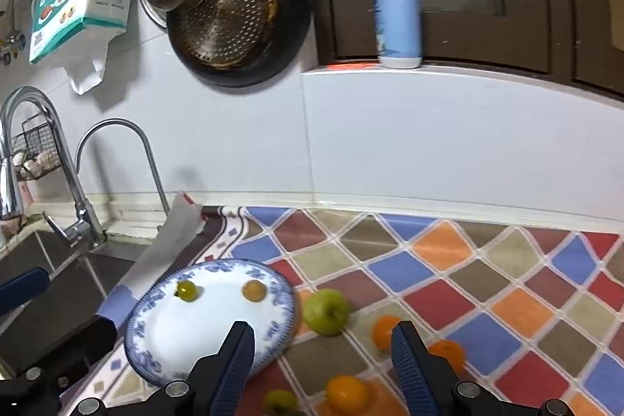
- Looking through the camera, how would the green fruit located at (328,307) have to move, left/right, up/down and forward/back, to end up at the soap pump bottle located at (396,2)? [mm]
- right 88 mm, up 369 mm, back 6 mm
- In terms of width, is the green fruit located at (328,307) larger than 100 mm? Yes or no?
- no
